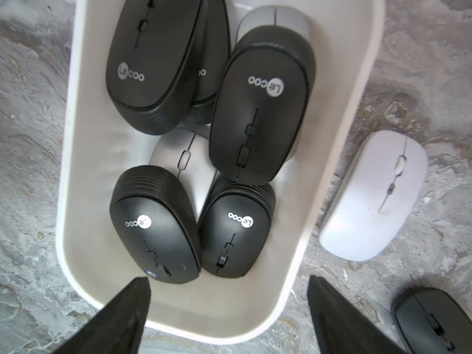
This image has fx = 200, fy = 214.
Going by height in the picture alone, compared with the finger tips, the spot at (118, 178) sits higher.
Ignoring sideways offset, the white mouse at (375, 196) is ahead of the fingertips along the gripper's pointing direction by 7.3 centimeters.
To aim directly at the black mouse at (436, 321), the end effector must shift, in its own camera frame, down.
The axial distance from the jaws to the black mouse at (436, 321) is 4.5 centimeters.
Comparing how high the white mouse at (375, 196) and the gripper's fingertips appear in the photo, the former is higher.
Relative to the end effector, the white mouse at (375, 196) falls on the right.
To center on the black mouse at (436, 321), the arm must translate right.
